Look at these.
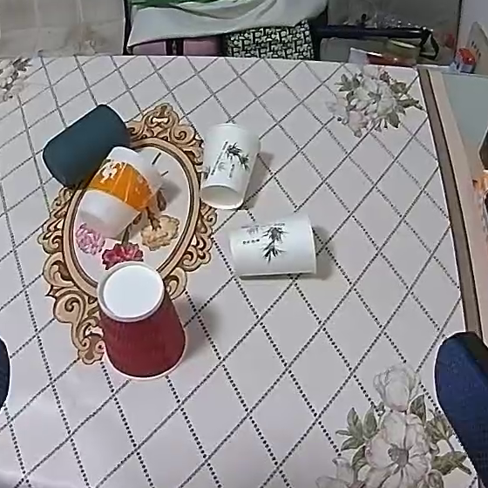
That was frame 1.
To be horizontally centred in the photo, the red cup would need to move right.
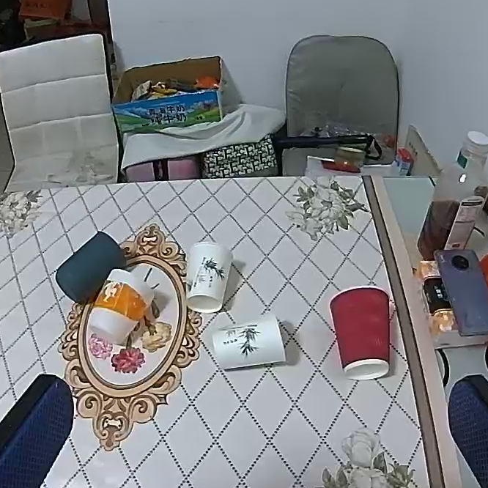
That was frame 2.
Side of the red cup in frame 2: right.
